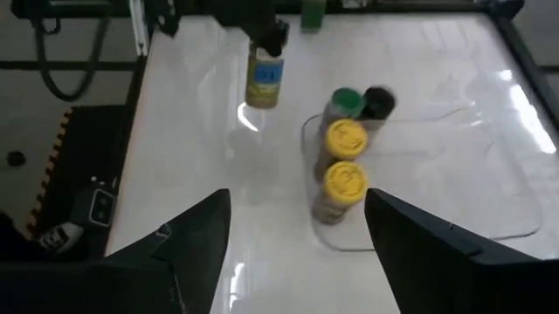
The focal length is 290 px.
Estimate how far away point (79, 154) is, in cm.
134.0
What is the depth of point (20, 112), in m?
1.446
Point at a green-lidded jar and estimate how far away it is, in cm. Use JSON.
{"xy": [311, 22], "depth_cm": 55.8}
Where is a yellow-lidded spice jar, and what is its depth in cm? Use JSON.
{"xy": [346, 182], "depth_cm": 31.5}
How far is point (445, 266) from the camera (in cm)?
6.7
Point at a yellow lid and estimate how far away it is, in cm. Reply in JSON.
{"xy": [346, 134], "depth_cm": 34.2}
